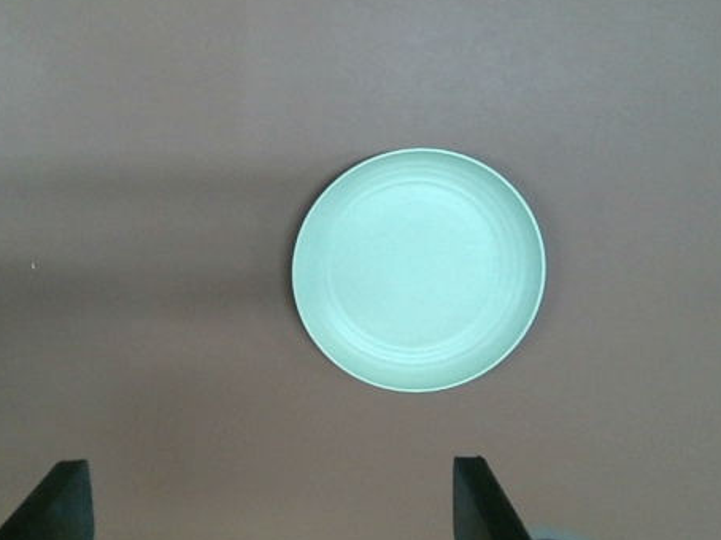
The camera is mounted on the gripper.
Looking at this frame, should the TCP go left to align with the green plate at <421, 258>?
1: No 2: Yes
-> 1: No
20 in forward along the gripper axis — would that still leave it short of the green plate at <421, 258>?
1: Yes 2: No
-> 2: No
